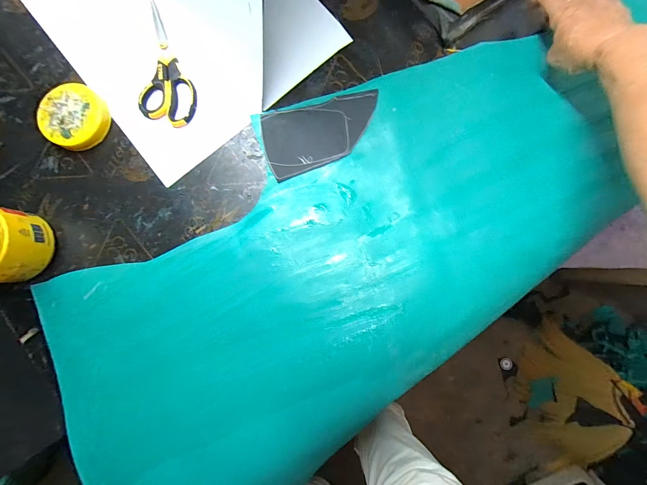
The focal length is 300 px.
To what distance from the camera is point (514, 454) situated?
1.038 m

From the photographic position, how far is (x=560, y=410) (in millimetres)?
1011

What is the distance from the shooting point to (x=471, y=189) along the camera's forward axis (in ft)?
1.316

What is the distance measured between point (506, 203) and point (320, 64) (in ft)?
1.061

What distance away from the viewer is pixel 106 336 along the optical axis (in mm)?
422

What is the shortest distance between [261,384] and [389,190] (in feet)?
1.018

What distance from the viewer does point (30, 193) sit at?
427 mm

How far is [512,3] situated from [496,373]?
1121mm

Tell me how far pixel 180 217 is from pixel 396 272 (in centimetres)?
30.7

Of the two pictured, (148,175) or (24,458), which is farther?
(24,458)

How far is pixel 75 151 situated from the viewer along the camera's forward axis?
1.339 ft

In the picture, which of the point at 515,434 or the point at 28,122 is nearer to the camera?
the point at 28,122

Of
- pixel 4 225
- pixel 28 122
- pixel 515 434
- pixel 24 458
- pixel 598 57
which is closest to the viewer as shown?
pixel 598 57

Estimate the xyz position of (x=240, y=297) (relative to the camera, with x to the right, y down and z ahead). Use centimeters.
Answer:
(-11.2, 7.4, 39.9)

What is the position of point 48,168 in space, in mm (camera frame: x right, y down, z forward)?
(-379, -102, 408)

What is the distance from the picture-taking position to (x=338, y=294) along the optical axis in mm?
391

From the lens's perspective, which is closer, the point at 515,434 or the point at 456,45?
the point at 456,45

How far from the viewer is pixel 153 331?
16.73 inches

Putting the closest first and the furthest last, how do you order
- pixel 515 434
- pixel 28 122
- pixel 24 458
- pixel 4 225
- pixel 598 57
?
pixel 598 57
pixel 4 225
pixel 28 122
pixel 24 458
pixel 515 434

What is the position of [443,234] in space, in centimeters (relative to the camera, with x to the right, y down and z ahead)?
(15.9, -1.0, 39.2)

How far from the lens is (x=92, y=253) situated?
0.419m

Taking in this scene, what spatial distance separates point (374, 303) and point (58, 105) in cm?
49.6

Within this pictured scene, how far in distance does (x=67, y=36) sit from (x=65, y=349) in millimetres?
451
